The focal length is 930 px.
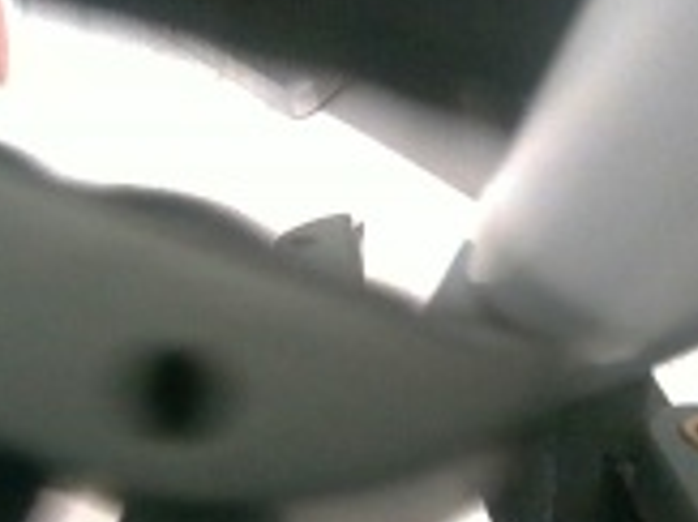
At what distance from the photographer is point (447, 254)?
207 millimetres

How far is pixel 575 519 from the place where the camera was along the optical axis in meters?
0.09

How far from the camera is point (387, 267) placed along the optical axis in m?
0.21

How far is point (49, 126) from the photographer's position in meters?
0.29

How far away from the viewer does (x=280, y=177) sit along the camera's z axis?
241 millimetres

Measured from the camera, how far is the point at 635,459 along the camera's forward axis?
9.0cm

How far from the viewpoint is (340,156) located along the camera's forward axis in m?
0.24

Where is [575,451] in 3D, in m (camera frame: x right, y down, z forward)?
(0.022, 0.019, 0.092)

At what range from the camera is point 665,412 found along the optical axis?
92 mm

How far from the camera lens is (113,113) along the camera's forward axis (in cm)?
28.7
